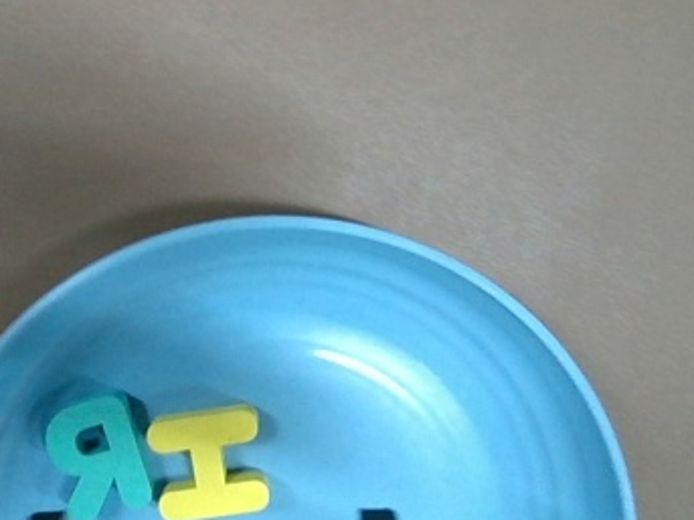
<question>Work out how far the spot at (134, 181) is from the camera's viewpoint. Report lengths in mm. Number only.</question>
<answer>218</answer>
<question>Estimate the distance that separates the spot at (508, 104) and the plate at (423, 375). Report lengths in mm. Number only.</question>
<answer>81</answer>
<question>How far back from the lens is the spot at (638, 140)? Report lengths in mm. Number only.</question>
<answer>234</answer>
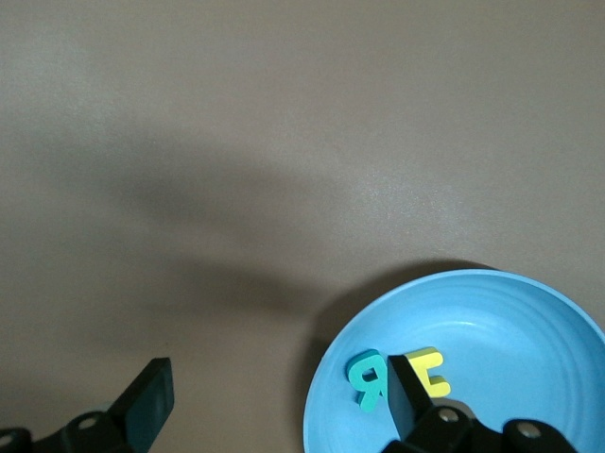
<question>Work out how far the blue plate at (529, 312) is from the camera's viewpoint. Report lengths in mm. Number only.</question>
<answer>227</answer>
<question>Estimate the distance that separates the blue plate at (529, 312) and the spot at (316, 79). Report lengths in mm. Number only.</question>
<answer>197</answer>
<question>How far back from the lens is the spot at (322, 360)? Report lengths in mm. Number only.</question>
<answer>213</answer>
